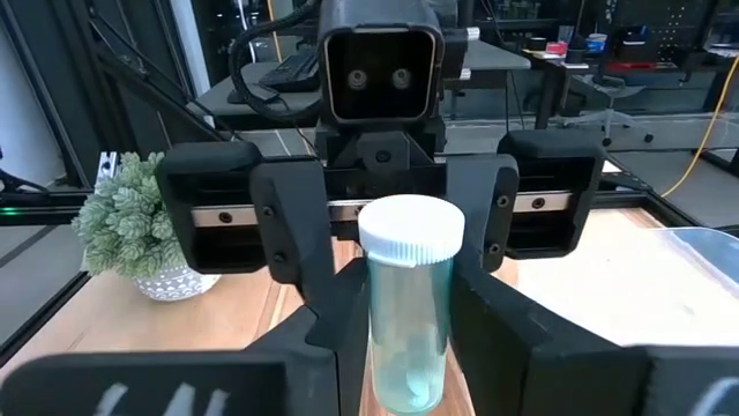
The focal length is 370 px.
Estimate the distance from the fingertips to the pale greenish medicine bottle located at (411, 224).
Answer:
Around 0.8 inches to the pale greenish medicine bottle located at (411, 224).
